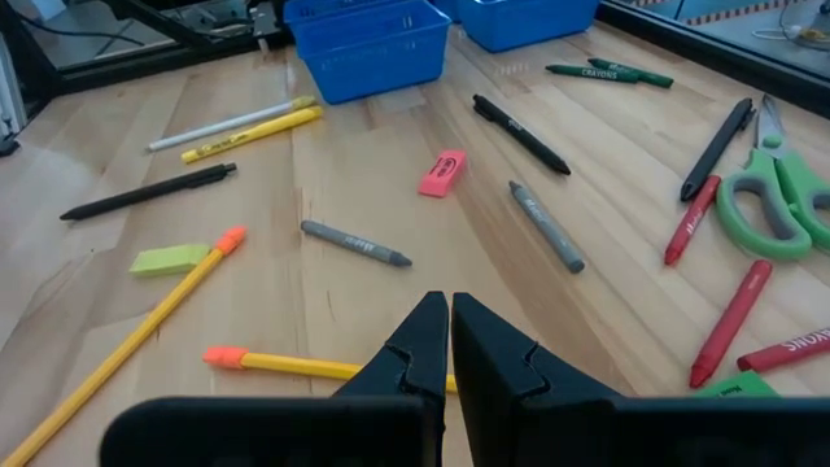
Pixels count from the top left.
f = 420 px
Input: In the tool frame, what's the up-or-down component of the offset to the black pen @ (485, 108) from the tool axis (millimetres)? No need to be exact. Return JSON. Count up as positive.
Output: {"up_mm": 32}
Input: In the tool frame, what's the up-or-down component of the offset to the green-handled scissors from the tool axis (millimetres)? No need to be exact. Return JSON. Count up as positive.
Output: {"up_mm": 1}
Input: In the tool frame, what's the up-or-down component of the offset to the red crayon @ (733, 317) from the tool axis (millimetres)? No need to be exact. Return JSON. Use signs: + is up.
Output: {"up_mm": -48}
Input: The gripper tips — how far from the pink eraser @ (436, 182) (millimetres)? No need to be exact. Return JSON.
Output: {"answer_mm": 201}
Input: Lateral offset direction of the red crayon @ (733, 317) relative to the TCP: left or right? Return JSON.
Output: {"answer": "right"}
